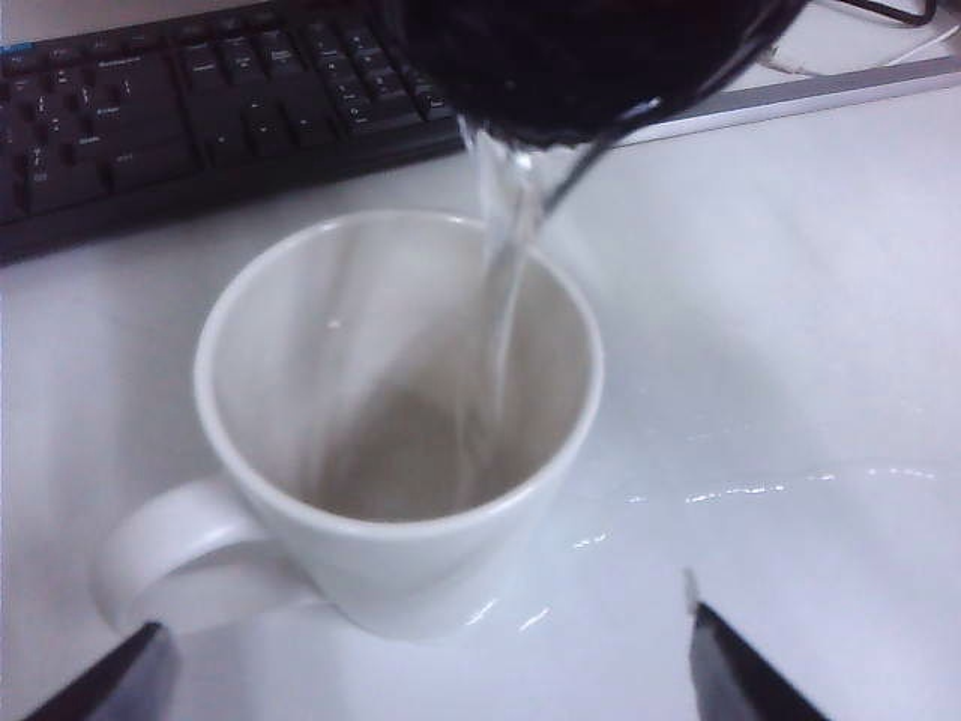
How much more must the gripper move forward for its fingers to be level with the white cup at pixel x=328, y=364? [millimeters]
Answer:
Around 102 millimeters forward.
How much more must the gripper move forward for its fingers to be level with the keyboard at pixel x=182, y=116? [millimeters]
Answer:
Around 274 millimeters forward.
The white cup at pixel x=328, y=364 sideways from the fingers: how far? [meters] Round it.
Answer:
About 0.04 meters to the left.
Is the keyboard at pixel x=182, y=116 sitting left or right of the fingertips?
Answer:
The answer is left.
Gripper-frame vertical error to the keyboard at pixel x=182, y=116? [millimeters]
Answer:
Move 24 millimeters up.
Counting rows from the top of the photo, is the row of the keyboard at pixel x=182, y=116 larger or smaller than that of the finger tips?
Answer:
The row number is smaller for the keyboard at pixel x=182, y=116.
